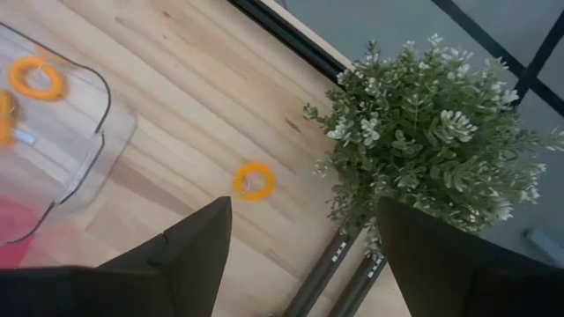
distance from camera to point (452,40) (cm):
141
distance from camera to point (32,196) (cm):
34
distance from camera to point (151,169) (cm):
36
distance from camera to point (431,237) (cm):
7
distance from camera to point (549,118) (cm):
150
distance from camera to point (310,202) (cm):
39
